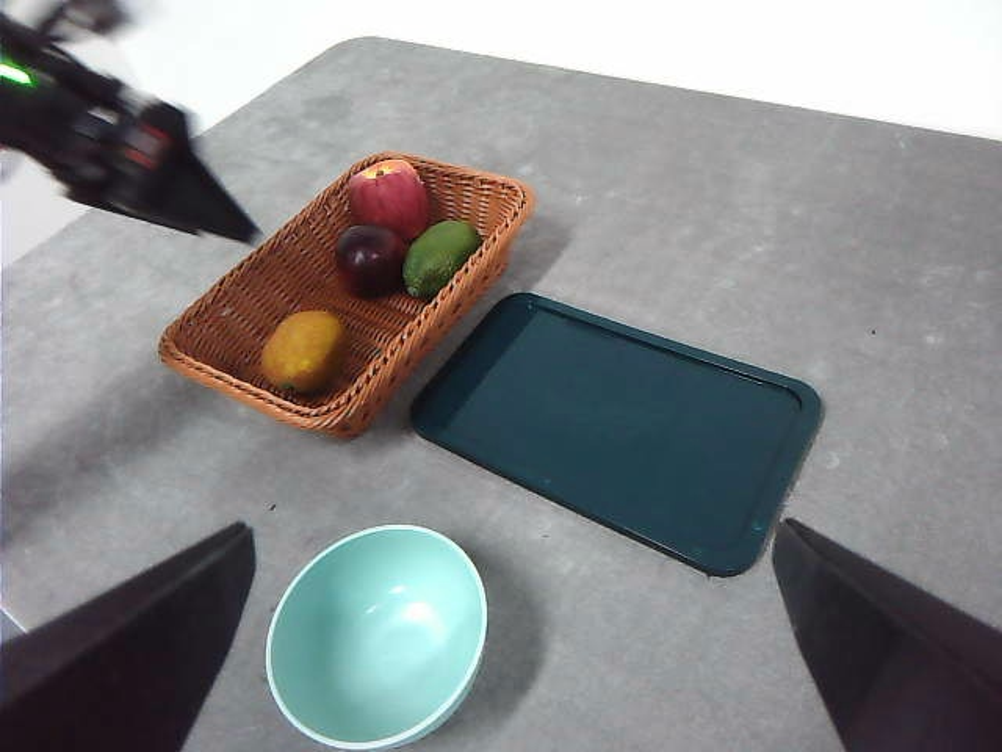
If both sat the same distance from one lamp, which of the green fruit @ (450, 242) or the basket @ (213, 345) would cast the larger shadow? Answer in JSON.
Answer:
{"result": "the basket"}
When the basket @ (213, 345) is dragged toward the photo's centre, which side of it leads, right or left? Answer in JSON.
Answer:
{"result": "right"}
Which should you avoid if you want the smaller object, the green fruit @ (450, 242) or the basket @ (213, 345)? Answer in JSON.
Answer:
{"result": "the basket"}
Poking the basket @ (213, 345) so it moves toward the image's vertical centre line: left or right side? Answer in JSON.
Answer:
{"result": "left"}
